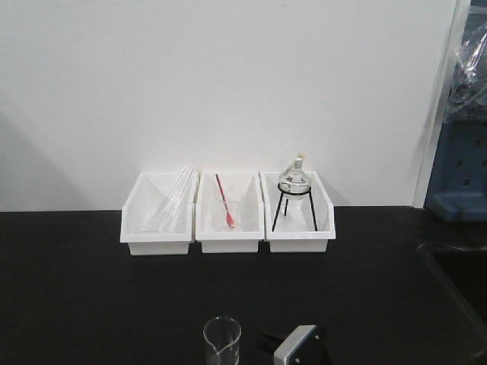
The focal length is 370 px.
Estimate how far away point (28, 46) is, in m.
0.867
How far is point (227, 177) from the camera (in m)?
1.011
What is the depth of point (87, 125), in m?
0.958
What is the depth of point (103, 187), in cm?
102.7
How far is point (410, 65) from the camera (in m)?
0.921
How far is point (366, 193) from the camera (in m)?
1.061
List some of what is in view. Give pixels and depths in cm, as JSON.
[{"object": "blue equipment rack", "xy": [456, 191], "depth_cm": 102.6}, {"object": "clear glass tubes", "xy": [159, 220], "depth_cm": 97.5}, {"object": "clear plastic bag", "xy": [467, 96], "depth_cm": 86.1}, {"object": "black tripod stand", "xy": [282, 194], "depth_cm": 101.7}, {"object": "red stirring spatula", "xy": [230, 223], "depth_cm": 95.5}, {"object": "round glass flask", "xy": [294, 183], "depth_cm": 92.6}]
